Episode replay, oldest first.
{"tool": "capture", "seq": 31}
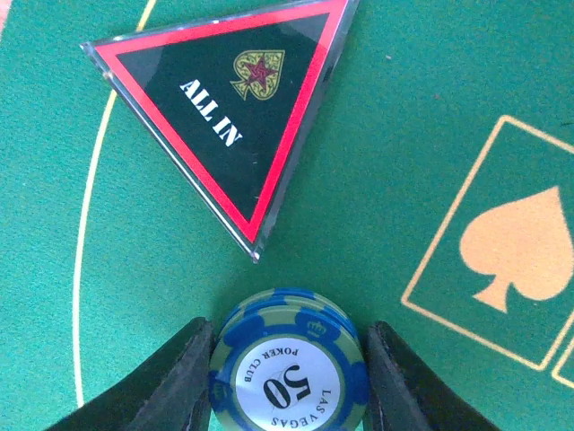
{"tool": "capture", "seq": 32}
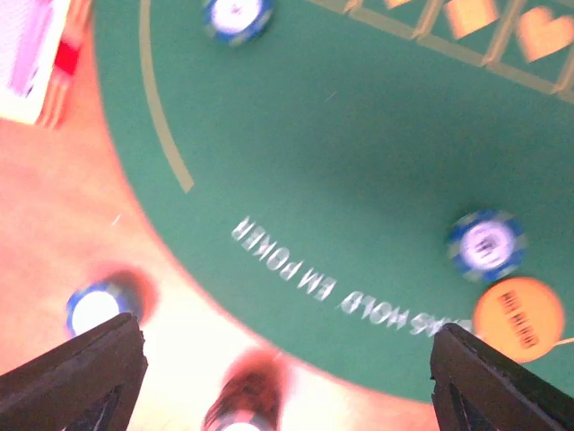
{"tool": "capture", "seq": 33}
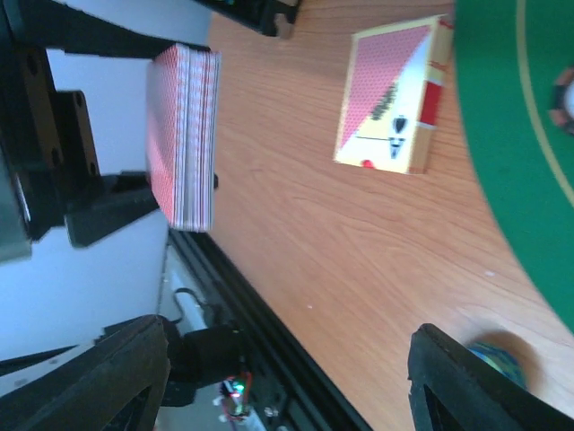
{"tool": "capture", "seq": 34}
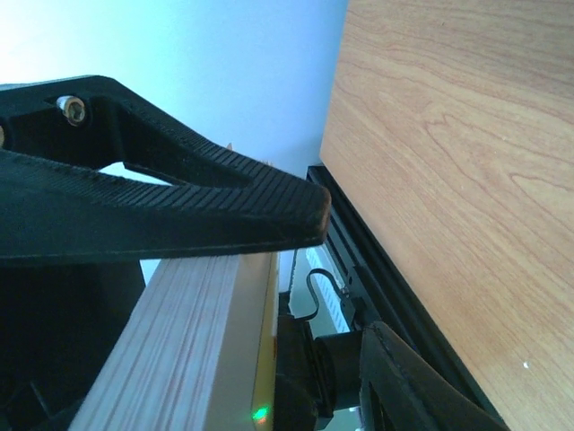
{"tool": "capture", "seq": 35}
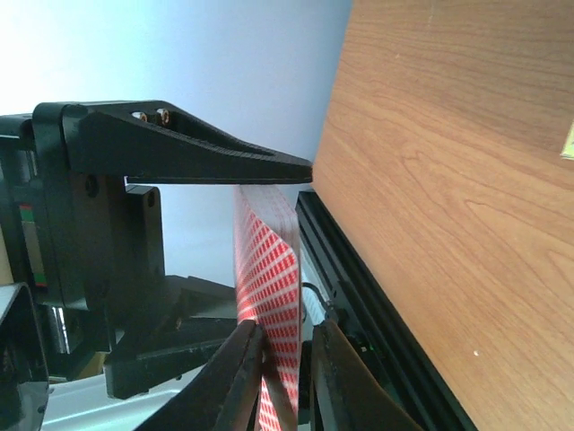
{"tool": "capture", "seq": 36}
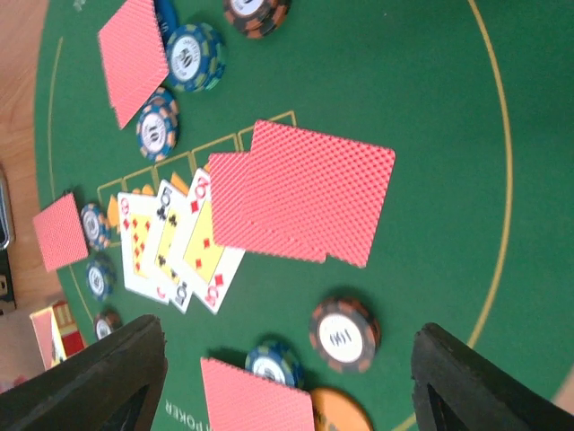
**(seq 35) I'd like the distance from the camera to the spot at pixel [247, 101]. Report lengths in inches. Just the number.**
19.8

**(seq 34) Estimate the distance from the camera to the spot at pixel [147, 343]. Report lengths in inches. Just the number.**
1.8

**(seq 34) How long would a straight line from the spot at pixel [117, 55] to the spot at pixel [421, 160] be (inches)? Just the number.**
14.3

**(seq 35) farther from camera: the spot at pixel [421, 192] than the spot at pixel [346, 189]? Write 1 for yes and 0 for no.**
0

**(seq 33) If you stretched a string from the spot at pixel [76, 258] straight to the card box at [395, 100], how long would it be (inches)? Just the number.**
23.0

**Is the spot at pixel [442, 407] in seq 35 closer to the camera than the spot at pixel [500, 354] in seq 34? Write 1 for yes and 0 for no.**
0

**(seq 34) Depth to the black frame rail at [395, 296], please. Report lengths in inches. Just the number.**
12.8

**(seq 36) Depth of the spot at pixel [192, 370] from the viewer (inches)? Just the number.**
11.2

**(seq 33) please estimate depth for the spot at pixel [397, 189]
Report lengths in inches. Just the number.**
9.7

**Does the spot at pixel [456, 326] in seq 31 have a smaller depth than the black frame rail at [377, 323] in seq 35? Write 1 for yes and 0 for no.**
1

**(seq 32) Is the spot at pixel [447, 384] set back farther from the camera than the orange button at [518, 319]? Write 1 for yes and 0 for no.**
0

